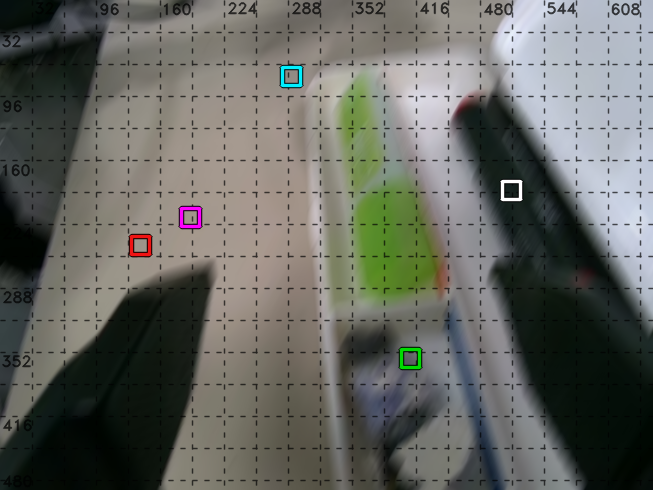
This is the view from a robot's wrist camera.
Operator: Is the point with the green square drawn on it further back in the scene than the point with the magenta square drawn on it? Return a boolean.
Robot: False
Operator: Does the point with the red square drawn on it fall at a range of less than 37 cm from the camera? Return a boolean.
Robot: True
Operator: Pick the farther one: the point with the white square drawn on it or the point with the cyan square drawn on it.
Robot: The point with the cyan square drawn on it
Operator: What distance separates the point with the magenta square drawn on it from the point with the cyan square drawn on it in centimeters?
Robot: 11.8 cm
